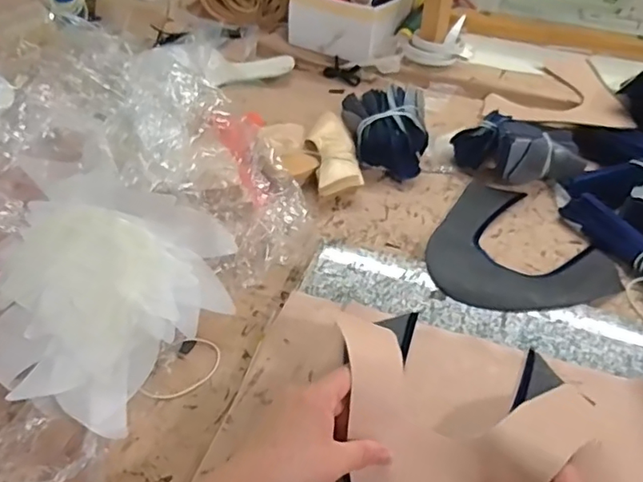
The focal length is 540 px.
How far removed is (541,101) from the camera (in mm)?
820

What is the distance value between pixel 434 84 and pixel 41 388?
68.0 cm

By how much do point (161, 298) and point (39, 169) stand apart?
21.7 cm

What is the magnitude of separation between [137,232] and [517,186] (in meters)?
0.470

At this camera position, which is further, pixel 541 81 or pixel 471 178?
pixel 541 81

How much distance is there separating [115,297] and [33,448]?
136 millimetres

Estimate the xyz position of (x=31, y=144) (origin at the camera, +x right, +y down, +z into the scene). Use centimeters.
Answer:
(-31.1, -10.4, 59.6)

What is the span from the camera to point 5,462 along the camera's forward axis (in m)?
0.430

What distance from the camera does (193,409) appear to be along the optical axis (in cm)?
48.5

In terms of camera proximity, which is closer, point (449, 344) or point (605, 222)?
point (449, 344)

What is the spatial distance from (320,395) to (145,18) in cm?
82.6

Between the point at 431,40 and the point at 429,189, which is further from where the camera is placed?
the point at 431,40

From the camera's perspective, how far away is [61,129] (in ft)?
2.053

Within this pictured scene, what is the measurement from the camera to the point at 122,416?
18.02 inches

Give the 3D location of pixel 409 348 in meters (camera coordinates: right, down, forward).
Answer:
(0.083, 0.101, 0.500)

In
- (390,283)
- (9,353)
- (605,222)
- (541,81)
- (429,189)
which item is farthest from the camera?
(541,81)

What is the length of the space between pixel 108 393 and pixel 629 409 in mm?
448

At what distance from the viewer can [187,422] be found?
1.567ft

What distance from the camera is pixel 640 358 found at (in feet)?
1.630

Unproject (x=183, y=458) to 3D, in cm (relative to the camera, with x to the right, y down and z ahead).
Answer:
(-11.4, 18.1, 45.5)

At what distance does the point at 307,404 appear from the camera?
1.271ft

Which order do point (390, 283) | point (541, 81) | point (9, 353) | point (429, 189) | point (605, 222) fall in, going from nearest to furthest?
1. point (9, 353)
2. point (390, 283)
3. point (605, 222)
4. point (429, 189)
5. point (541, 81)

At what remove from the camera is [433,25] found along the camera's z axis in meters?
0.835
